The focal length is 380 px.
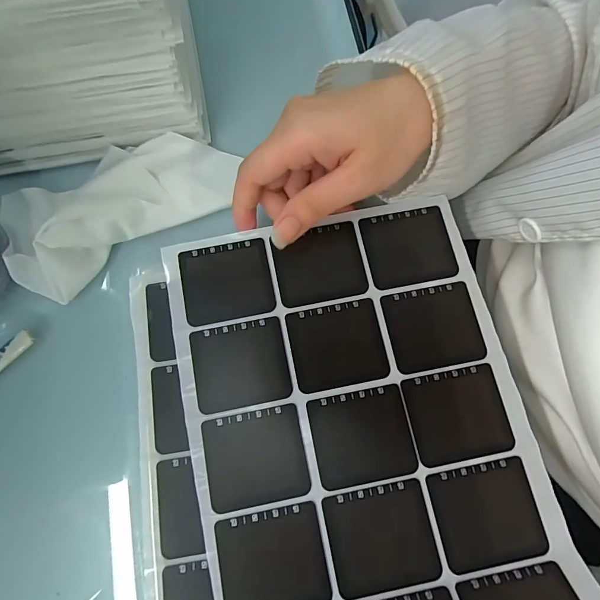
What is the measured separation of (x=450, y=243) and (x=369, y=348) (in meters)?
0.09

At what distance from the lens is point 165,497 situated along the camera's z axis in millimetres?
207

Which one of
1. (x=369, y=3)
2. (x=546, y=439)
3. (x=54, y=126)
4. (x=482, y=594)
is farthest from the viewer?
(x=369, y=3)

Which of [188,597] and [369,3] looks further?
[369,3]

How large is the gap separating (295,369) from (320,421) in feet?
0.11

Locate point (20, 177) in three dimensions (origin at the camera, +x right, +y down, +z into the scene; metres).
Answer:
(-0.205, -0.090, 0.275)

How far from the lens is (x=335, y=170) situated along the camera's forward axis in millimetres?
208

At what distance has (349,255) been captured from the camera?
0.24m

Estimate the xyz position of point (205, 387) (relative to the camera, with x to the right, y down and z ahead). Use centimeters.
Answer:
(-5.6, 5.2, 22.2)

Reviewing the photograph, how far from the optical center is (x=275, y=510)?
0.674 feet

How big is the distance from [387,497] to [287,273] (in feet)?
0.46

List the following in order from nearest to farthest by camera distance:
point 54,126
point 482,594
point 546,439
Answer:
point 482,594, point 54,126, point 546,439

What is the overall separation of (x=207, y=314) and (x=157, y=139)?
0.13 metres

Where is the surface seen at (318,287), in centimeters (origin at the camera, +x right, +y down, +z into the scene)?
(1.2, -0.8, 23.9)

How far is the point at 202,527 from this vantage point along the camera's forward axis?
0.20 m

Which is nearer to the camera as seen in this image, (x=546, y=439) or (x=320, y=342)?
(x=320, y=342)

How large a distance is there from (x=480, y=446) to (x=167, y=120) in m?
0.28

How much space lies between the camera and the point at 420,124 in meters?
0.20

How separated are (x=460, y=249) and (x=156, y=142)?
0.718 ft

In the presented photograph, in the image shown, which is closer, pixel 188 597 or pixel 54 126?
pixel 188 597

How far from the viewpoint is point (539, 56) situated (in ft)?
0.80

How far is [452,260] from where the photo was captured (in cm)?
24.3

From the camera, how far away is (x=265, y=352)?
8.98 inches
